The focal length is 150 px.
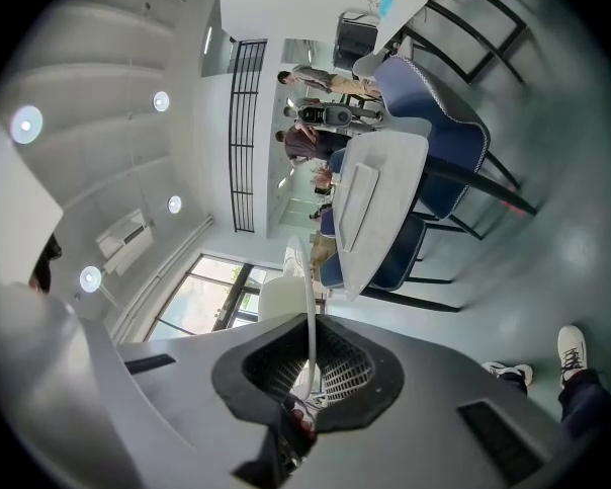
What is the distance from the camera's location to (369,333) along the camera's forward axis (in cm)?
7.4

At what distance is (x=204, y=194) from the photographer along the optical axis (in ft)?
14.511

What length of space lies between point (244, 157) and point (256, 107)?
1380 mm

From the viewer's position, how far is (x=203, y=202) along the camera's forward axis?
460.1 centimetres

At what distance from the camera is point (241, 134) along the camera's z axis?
11.248 feet

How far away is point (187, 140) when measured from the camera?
3.275 meters

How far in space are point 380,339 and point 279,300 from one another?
0.268 feet

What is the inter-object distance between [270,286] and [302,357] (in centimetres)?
6.3

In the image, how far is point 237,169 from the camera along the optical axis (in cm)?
403.7

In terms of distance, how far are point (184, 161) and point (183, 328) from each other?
4688 mm

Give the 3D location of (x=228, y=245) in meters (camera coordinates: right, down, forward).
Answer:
(-2.515, 0.041, 4.712)

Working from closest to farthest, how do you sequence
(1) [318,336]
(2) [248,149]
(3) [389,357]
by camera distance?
(3) [389,357] < (1) [318,336] < (2) [248,149]

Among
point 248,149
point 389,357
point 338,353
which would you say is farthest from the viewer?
point 248,149

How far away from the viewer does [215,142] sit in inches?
136.01

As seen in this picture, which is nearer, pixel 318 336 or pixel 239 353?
pixel 239 353

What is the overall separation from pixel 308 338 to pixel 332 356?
0.070ft

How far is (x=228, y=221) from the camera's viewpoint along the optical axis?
16.815 ft

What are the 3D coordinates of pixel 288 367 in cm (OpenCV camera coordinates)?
(-1.1, 7.7, 8.2)

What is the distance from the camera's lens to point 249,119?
3.221 m

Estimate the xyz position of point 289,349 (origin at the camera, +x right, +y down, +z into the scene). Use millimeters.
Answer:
(-10, 63, 82)

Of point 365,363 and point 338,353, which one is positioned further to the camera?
point 338,353

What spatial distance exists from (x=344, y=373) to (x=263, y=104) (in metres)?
4.776
